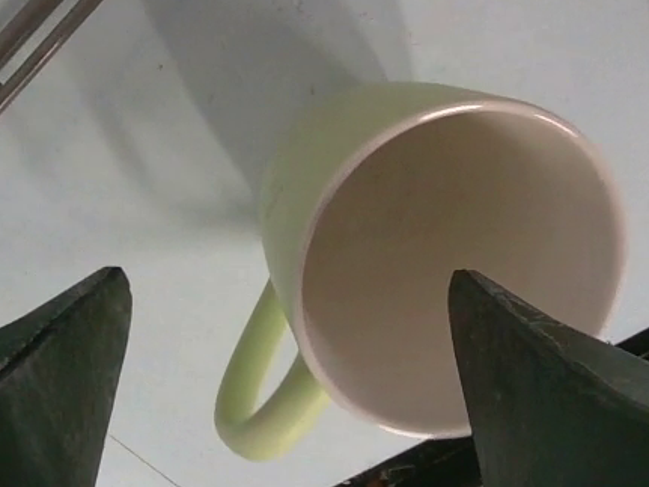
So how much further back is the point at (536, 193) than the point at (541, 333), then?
My estimate is 2.7 inches.
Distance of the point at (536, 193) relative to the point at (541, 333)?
About 3.1 inches apart.
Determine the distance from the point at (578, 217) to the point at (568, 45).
4.5 inches or so.
